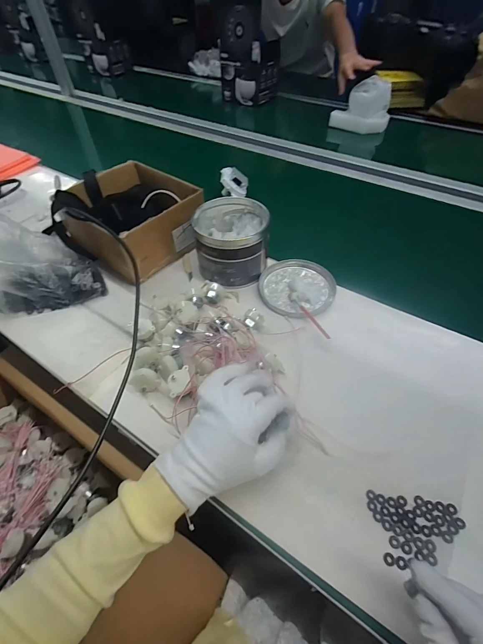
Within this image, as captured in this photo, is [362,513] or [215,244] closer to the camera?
[362,513]

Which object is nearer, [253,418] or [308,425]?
[253,418]

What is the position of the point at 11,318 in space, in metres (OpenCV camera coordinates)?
(-0.376, -0.006, 0.498)

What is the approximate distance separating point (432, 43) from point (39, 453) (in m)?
1.471

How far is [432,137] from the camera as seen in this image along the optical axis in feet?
3.065

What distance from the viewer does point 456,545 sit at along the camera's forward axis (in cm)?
30.1

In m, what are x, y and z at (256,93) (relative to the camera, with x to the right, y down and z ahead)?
(0.053, -0.821, 1.095)

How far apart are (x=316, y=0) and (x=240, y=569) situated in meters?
1.715

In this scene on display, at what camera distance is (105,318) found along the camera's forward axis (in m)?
0.499

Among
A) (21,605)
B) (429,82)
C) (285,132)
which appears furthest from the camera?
(285,132)

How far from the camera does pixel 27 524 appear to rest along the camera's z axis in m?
0.460

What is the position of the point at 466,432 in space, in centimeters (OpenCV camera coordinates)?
(27.1, 13.4, 36.8)

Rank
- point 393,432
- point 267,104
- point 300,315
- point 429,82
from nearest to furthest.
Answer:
point 393,432
point 300,315
point 429,82
point 267,104

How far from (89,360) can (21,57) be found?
6.825ft

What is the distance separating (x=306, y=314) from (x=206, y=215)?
0.253 m

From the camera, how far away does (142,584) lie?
0.353 m

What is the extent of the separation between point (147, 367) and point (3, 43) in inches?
95.03

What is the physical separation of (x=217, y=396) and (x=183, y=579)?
9.47 inches

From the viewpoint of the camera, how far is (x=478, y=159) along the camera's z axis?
0.810 meters

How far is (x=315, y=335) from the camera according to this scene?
470 millimetres

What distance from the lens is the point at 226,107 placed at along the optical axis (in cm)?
118.0

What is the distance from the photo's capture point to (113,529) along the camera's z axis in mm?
269

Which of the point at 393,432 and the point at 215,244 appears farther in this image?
the point at 215,244
